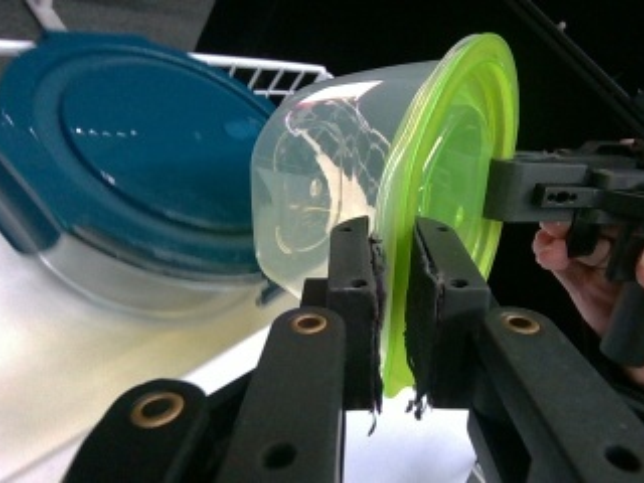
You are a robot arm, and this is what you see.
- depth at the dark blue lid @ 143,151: 0.19 meters
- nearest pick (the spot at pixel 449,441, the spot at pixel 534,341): the spot at pixel 534,341
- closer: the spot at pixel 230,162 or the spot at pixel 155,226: the spot at pixel 155,226
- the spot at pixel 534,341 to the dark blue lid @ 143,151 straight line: 0.18 meters
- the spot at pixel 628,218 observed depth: 0.17 meters
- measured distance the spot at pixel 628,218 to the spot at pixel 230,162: 0.18 meters
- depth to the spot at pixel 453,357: 0.08 meters
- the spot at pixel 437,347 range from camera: 0.08 meters
